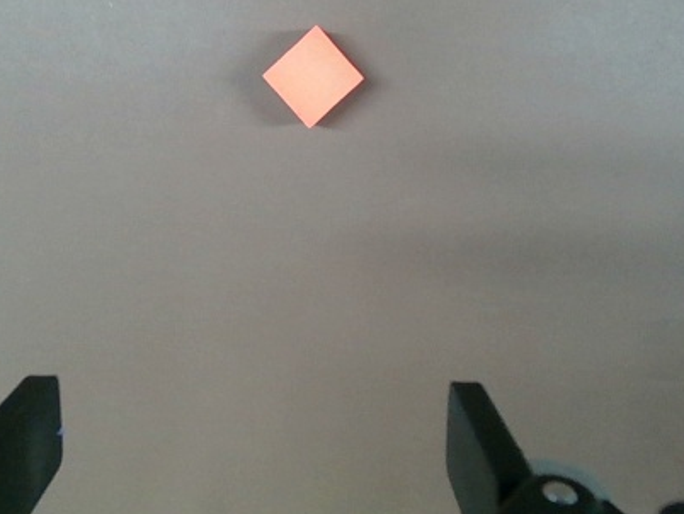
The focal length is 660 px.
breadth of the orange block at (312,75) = 6 cm
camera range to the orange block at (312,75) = 55 cm
